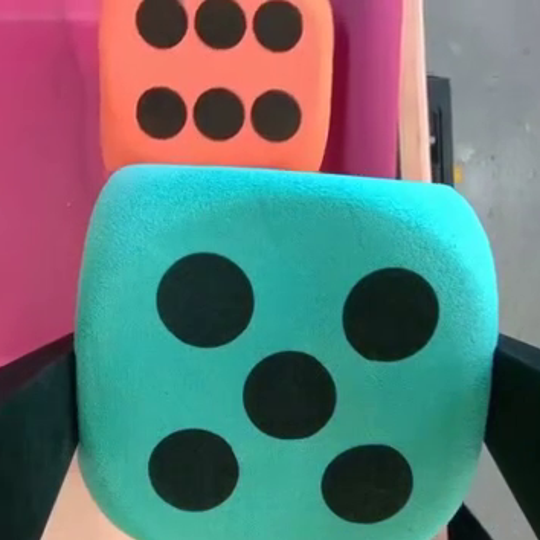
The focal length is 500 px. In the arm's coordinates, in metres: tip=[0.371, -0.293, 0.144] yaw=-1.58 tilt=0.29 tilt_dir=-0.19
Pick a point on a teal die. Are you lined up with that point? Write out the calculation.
Teal die: at (289, 307)
Where the gripper would land: (287, 357)
Error right in the picture: about -0.003 m
Error up in the picture: about 0.014 m
Picture right, in the arm's axes = (cos(yaw), sin(yaw)) = (cos(-1.58), sin(-1.58)) = (-0.009, -1.000)
Picture up, in the arm's axes = (-sin(yaw), cos(yaw)) = (1.000, -0.009)
Move = error right * picture right + error up * picture up = -0.003 * (-0.009, -1.000) + 0.014 * (1.000, -0.009) = (0.014, 0.003) m
Target = tip + move = (0.371, -0.293) + (0.014, 0.003) = (0.385, -0.290) m
Distance to move = sqrt(0.014^2 + 0.003^2) = 0.014 m
Lined up (within 0.02 m)? 0.014 < 0.02, so yes
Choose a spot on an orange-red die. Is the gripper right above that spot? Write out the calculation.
Orange-red die: at (217, 66)
Where the gripper would land: (287, 357)
Error right in the picture: about -0.015 m
Error up in the picture: about 0.081 m
Picture right, in the arm's axes = (cos(yaw), sin(yaw)) = (cos(-1.58), sin(-1.58)) = (-0.009, -1.000)
Picture up, in the arm's axes = (-sin(yaw), cos(yaw)) = (1.000, -0.009)
Move = error right * picture right + error up * picture up = -0.015 * (-0.009, -1.000) + 0.081 * (1.000, -0.009) = (0.081, 0.014) m
Target = tip + move = (0.371, -0.293) + (0.081, 0.014) = (0.452, -0.279) m
Distance to move = sqrt(0.081^2 + 0.014^2) = 0.082 m
Lined up (within 0.02 m)? 0.082 >= 0.02, so no
